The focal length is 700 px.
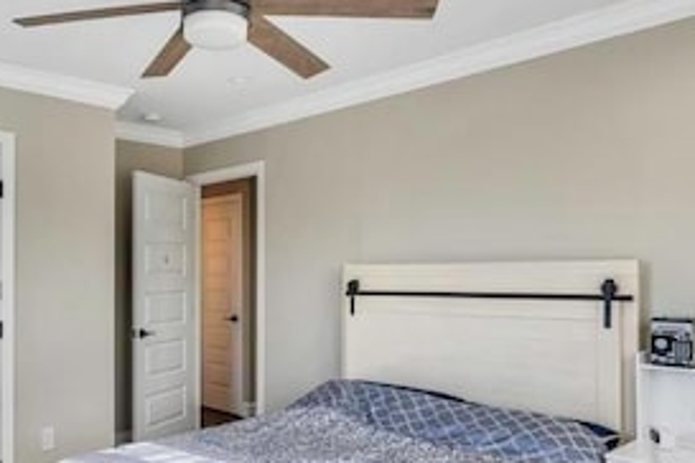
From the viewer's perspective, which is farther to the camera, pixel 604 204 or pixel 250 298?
pixel 250 298

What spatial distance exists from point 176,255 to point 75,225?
1.09 m

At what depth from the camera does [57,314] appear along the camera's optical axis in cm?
387

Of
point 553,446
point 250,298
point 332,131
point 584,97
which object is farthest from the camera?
point 250,298

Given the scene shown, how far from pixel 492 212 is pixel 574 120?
0.56 meters

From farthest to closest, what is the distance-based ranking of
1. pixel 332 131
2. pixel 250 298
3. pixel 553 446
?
pixel 250 298 → pixel 332 131 → pixel 553 446

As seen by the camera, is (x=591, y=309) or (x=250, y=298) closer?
(x=591, y=309)

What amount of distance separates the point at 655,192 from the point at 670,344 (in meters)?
0.66

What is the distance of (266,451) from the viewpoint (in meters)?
2.94

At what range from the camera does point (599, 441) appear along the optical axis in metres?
3.11

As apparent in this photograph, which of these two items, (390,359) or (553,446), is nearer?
(553,446)

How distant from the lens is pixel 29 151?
376cm

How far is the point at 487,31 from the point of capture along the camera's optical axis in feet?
11.8

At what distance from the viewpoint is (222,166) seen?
508 cm

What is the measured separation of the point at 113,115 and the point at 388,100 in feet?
5.48

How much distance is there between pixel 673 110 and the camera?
3345 mm

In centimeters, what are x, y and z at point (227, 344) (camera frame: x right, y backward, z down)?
(-110, -613, 102)

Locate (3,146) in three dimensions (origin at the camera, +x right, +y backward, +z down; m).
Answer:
(-1.92, -3.62, -0.48)

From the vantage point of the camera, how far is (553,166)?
144 inches

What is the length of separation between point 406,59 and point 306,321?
5.53 ft

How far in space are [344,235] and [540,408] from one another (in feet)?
4.87

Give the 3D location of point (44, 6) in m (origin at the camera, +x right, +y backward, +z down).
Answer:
(-1.31, -2.86, -0.97)

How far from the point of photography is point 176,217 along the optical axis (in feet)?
16.4
